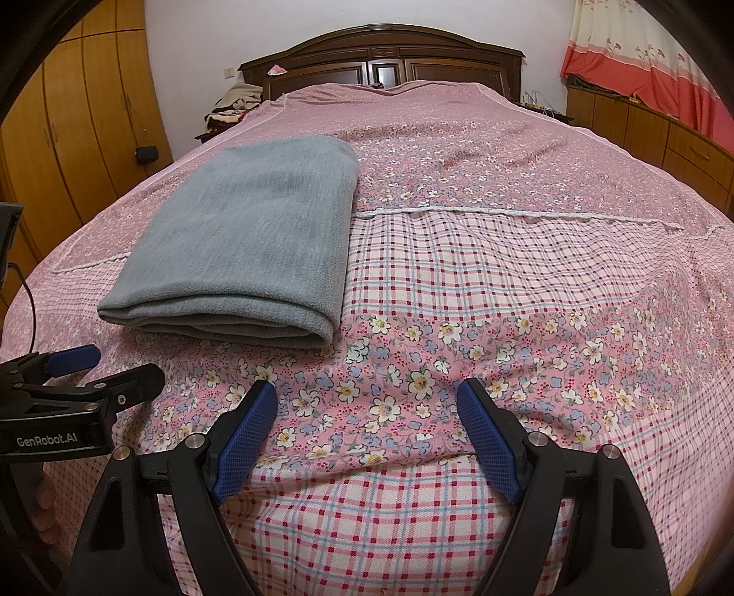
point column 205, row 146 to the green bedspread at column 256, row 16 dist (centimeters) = not visible
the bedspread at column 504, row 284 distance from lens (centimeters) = 12.6
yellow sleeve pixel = not in frame
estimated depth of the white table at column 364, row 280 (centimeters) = no white table visible
